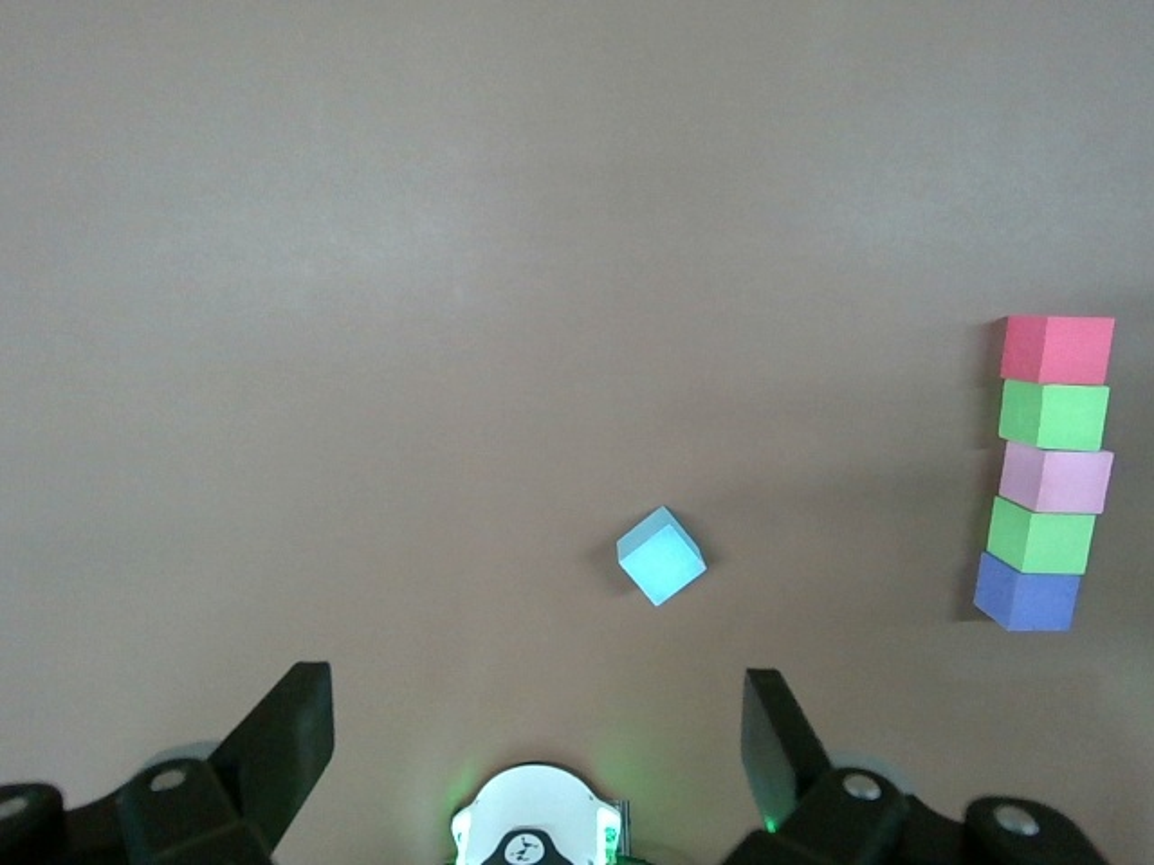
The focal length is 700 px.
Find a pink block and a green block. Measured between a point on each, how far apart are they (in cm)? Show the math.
Pink block: pixel (1048, 482), depth: about 64.3 cm
Green block: pixel (1032, 541), depth: about 65.6 cm
Gap in the image plane: about 5.8 cm
Depth gap = 65.6 - 64.3 = 1.3 cm
Distance = sqrt(gap in the image plane^2 + depth gap^2) = sqrt(5.8^2 + 1.3^2) = 5.9 cm
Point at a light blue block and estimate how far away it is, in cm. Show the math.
Pixel: (659, 554)
Opposite edges: (635, 526), (684, 586)
Size in pixels = sqrt((684 - 635)^2 + (586 - 526)^2) = 77 px
Physical size: about 7.5 cm
Depth = focal length * physical size / size in pixels = 700 * 7.5 / 77 = 68.2 cm
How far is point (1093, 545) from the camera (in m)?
0.714
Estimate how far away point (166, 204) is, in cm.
65.4
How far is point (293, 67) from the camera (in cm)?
63.0
